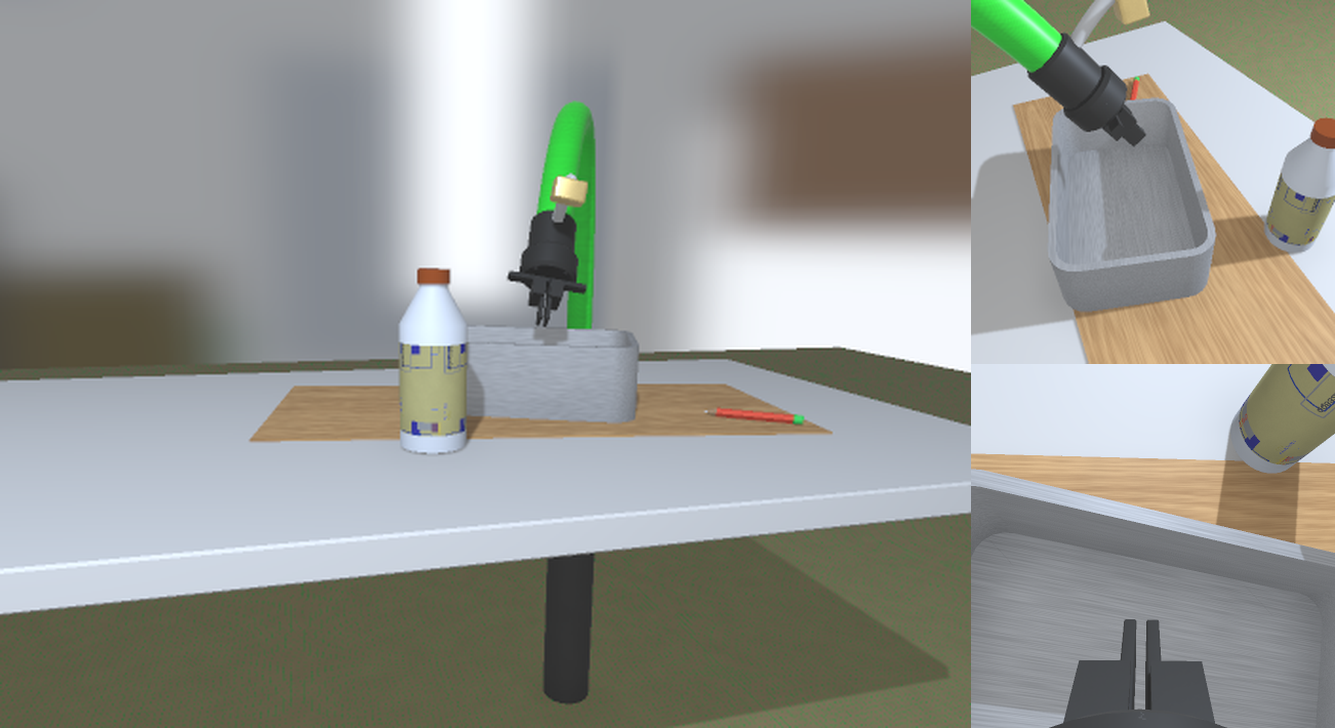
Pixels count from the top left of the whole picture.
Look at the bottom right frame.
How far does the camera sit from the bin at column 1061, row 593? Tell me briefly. Looks like 21.5 cm.
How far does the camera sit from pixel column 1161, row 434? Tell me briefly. Looks like 26.0 cm.
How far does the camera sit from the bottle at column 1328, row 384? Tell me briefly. Looks like 18.0 cm.
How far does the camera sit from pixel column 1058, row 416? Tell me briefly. Looks like 24.7 cm.
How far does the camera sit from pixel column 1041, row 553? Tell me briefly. Looks like 21.8 cm.
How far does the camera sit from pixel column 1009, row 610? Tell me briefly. Looks like 20.7 cm.
